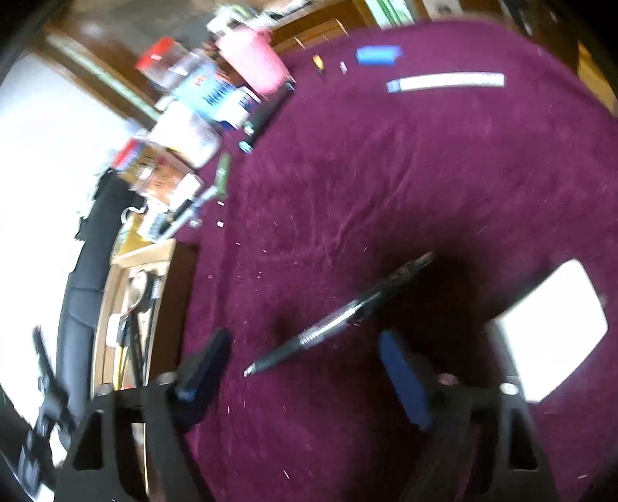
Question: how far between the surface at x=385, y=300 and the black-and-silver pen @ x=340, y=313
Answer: 1.1in

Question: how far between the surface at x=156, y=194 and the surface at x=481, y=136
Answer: 16.3in

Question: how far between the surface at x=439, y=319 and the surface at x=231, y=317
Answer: 6.2in

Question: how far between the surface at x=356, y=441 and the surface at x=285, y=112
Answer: 14.7in

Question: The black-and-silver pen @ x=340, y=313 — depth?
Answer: 5.6in

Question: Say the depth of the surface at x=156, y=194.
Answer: 11.9in

